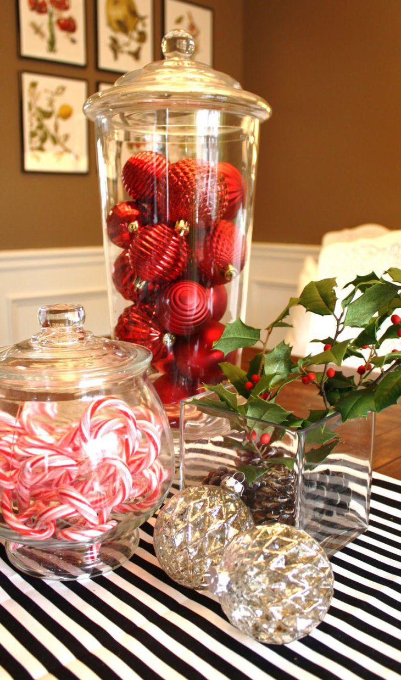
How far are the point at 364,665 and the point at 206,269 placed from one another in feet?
1.75

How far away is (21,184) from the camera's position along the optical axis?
8.48 ft

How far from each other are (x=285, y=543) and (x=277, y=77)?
118 inches

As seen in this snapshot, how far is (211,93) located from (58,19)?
210 cm

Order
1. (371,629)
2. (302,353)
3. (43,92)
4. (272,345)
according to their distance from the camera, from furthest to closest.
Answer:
(272,345), (43,92), (302,353), (371,629)

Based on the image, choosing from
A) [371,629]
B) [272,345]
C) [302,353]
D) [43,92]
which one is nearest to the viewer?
[371,629]

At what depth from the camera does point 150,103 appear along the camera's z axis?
2.72 feet

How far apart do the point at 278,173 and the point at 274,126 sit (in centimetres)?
24

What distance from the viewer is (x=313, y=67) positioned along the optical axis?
288 cm

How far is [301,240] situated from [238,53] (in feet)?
3.58

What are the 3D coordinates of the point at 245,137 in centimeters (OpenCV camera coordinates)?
(7, -30, 92)

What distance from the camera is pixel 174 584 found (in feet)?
1.79

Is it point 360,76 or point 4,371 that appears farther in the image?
point 360,76

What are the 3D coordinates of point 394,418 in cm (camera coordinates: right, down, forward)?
(33, 13, 103)

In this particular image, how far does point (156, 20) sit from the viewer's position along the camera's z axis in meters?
2.88

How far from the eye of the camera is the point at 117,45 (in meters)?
2.77

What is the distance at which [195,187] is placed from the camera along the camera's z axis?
2.71 feet

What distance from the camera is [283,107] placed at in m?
3.04

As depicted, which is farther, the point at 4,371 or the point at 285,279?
the point at 285,279

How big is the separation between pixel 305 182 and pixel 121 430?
267 cm

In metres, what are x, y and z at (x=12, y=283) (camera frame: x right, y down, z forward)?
(-0.82, -0.24, 2.65)

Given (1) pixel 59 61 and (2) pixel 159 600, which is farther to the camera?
(1) pixel 59 61

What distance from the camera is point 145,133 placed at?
88 cm
